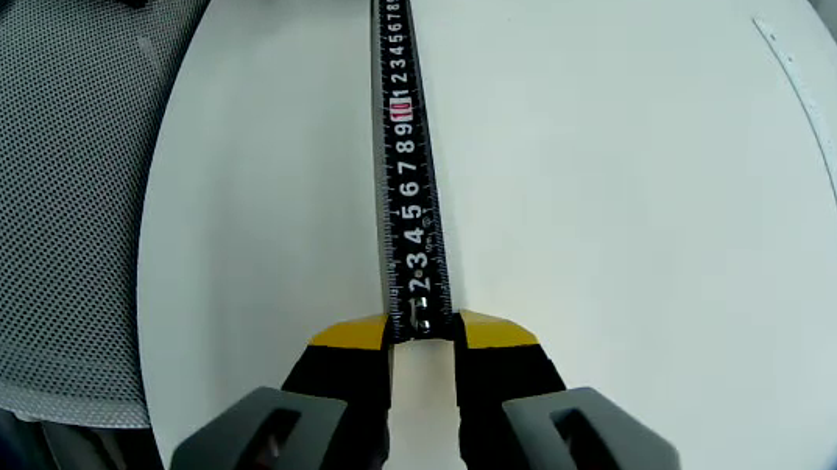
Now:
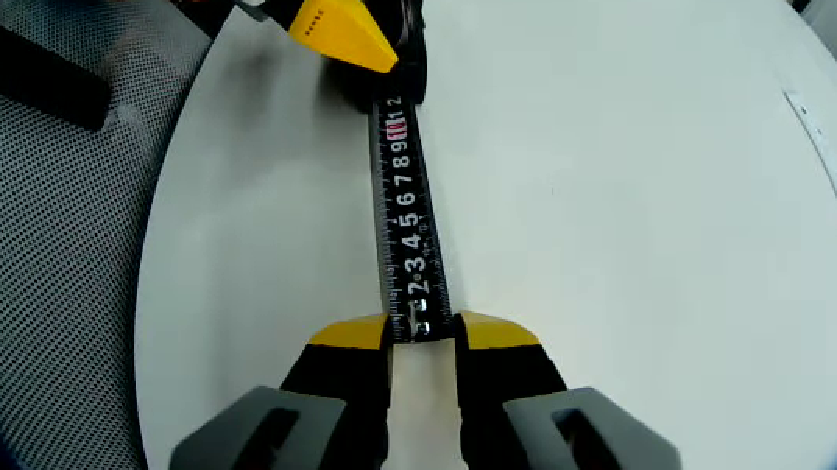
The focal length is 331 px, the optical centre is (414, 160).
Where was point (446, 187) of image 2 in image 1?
[428, 28]
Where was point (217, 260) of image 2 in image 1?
[240, 90]
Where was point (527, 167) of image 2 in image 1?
[493, 19]
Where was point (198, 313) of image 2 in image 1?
[218, 133]
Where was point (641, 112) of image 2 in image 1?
out of view
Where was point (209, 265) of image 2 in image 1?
[232, 95]
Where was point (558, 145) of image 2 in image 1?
[520, 8]
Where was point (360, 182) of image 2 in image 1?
[362, 27]
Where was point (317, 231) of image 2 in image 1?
[326, 58]
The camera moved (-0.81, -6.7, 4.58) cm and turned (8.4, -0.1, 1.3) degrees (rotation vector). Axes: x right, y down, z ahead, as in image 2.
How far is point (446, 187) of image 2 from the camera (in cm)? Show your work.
Same point in image 1: (428, 28)
Lens distortion: too large to triangulate
Depth ~ 16.0 cm
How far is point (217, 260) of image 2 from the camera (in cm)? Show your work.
Same point in image 1: (240, 90)
Lens distortion: too large to triangulate
Depth ~ 14.6 cm
